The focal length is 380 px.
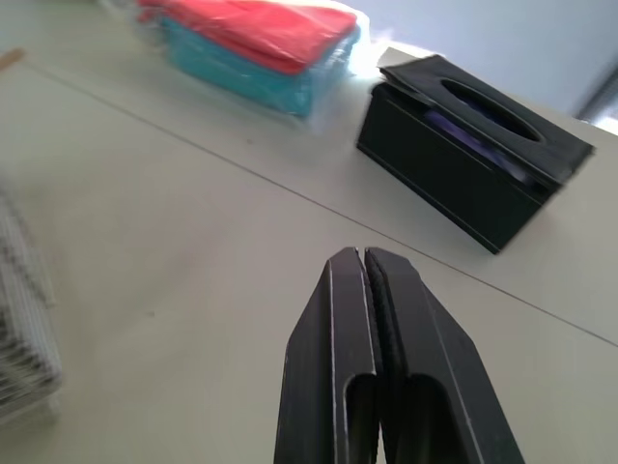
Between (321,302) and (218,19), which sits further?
(218,19)

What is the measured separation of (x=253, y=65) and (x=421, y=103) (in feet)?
0.61

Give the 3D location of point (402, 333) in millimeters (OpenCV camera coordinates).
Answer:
(16, 17, 62)

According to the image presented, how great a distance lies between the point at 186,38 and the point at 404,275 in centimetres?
45.0

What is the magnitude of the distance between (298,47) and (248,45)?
2.14 inches

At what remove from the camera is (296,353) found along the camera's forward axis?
0.215 feet

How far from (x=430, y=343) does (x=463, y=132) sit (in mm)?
341

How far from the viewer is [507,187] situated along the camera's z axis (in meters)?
0.34

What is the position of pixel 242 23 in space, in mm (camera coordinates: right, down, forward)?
(-69, -227, 413)

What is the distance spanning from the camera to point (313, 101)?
45.4 centimetres

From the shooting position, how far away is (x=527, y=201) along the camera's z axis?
33.5cm

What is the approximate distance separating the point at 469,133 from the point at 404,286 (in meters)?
0.32

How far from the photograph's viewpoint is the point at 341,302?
6.9 centimetres

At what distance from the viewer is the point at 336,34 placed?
0.46 meters

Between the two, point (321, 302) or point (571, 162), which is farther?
point (571, 162)

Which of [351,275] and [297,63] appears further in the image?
[297,63]

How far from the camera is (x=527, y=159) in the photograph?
33.1 centimetres

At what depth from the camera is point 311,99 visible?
0.45 meters

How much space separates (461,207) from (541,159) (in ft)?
0.26

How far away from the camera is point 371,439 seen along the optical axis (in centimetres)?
6.0

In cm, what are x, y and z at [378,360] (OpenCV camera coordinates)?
(1.2, 2.1, 6.1)
